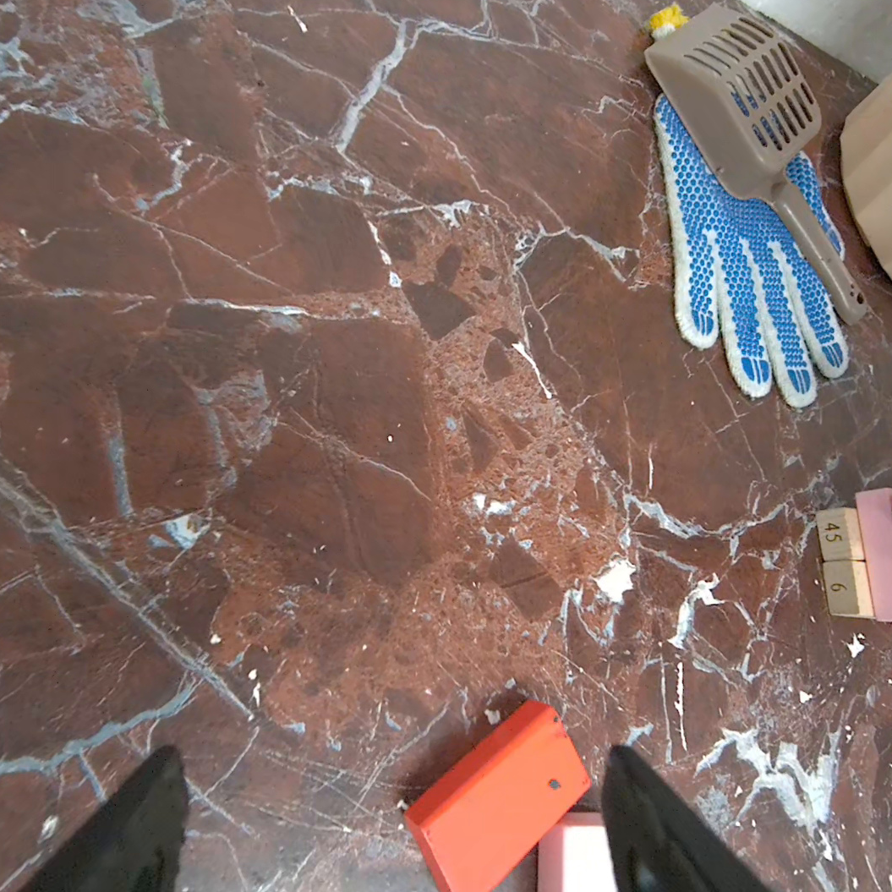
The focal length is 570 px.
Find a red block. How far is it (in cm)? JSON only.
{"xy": [501, 797], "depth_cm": 18.4}
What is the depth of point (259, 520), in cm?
18.8
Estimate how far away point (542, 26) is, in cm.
29.9
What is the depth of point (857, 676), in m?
0.29
